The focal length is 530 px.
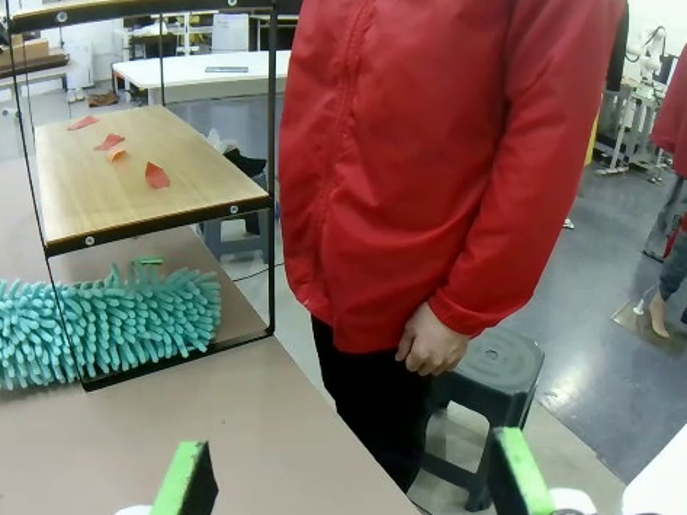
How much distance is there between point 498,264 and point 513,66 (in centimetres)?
19.5

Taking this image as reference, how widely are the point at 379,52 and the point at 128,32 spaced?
5446 mm

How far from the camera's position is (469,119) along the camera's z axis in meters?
0.491

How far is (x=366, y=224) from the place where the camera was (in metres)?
0.570

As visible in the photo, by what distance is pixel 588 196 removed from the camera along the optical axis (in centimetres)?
364.3

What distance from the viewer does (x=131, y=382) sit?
0.472m

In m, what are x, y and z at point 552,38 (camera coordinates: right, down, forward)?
(0.189, -0.202, 0.422)

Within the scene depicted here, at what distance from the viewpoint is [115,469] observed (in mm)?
380

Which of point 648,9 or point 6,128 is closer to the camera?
point 6,128

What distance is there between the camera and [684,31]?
4311 millimetres

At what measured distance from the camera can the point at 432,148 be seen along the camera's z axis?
0.507 metres

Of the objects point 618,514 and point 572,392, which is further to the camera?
point 572,392

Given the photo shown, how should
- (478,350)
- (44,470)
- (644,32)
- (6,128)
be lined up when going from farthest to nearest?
1. (644,32)
2. (6,128)
3. (478,350)
4. (44,470)

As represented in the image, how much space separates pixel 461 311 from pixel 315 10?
0.385m

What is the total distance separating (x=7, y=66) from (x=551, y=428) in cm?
271.6

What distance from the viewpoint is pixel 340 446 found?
431mm

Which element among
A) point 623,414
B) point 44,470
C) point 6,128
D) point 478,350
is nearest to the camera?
point 44,470

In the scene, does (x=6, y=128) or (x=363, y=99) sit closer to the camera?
(x=363, y=99)

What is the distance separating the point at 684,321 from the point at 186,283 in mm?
2449

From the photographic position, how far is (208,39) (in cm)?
522.2

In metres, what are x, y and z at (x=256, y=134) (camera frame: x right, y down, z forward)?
(-0.425, -0.612, 2.510)

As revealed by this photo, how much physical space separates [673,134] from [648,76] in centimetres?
277.5

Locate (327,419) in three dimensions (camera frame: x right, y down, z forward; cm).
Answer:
(-1.4, 14.7, 45.7)
